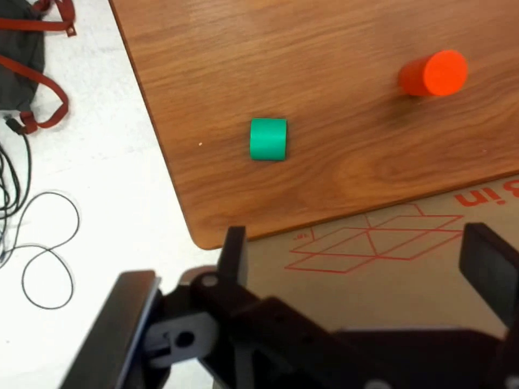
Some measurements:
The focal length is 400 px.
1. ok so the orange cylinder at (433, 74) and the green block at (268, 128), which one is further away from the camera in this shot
the green block
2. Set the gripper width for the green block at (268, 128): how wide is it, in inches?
approx. 1.1 in
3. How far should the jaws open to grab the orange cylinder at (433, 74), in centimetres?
approx. 2.7 cm
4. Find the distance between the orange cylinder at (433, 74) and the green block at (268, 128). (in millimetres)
approx. 128 mm
